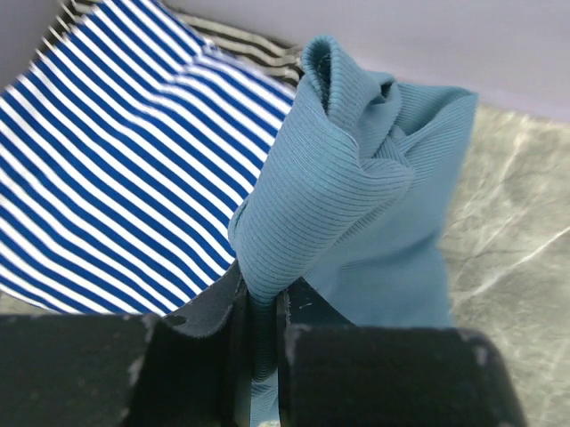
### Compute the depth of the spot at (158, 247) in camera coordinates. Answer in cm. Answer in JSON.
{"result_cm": 21.0}

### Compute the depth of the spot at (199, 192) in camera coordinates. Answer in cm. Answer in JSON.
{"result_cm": 21.2}

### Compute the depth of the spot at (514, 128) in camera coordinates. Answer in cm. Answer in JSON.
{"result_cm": 23.7}

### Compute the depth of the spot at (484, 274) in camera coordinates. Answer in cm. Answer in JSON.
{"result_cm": 22.9}

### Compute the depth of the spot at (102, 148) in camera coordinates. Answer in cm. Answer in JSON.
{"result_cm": 21.9}

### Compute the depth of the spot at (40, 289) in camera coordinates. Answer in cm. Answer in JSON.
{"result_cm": 20.0}

